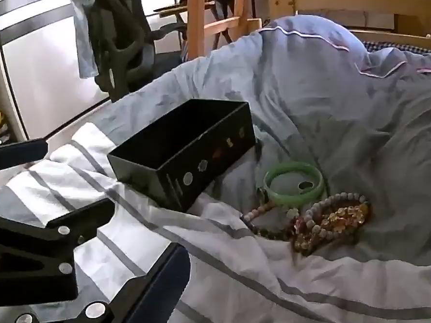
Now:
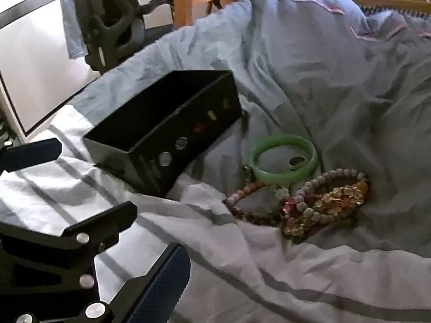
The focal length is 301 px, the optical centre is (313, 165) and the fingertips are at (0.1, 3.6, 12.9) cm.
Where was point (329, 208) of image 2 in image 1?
[334, 226]
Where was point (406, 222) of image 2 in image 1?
[400, 238]
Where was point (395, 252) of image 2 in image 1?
[392, 262]
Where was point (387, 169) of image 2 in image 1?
[385, 194]
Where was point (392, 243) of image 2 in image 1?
[389, 255]
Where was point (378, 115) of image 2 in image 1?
[378, 146]
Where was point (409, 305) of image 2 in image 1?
[403, 306]
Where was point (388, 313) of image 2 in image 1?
[385, 312]
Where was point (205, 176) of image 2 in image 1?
[223, 196]
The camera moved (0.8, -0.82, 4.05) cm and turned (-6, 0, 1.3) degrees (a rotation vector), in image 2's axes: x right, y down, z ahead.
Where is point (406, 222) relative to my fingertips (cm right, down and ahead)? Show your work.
Match in image 1: (400, 238)
Lens distortion: too large to triangulate
Depth: about 23.8 cm
Right of the camera: about 7.6 cm
Down from the camera: about 4.7 cm
From the fingertips = (right, down, depth) - fingertips = (7.6, 4.7, 23.8) - (0.1, 3.6, 12.9) = (7.5, 1.1, 10.9) cm
If I closed now, would that point be between the fingertips? no
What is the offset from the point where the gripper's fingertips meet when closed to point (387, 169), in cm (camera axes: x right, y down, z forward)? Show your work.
Match in image 1: (385, 194)
Lens distortion: small
Without the rotation = (385, 194) rotated by (6, 0, -1.3) degrees = (385, 161)
Disparity in y = 161 - 169 = -8 px, too small to triangulate
Depth: about 28.8 cm
Right of the camera = (x - centre x) * depth / focal length = (387 - 313) * 28.8 / 301 = 7.1 cm
Down from the camera = (y - centre y) * depth / focal length = (169 - 165) * 28.8 / 301 = 0.4 cm
From the fingertips = (right, down, depth) - fingertips = (7.1, 0.4, 28.8) - (0.1, 3.6, 12.9) = (7.0, -3.2, 15.9) cm
If I closed now, would that point be between the fingertips? no
